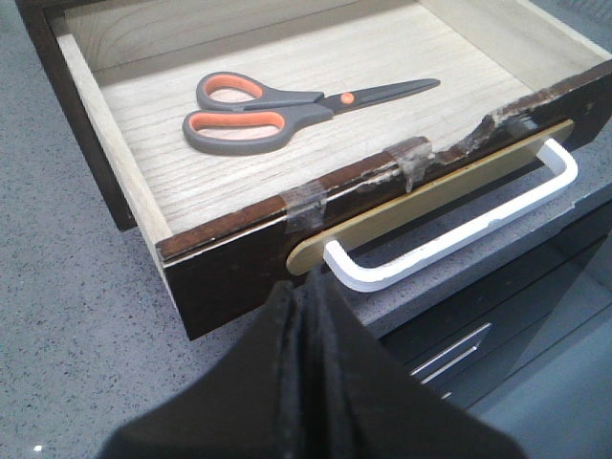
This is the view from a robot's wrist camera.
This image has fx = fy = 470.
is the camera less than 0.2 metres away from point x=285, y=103 no
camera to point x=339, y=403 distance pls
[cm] Close to 6.6 centimetres.
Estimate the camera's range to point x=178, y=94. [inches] Somewhere near 13.5 inches.
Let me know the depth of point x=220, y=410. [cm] Estimated at 6.0 centimetres.
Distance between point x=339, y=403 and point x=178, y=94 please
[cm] Roughly 31.4 centimetres.
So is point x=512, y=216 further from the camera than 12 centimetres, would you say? yes
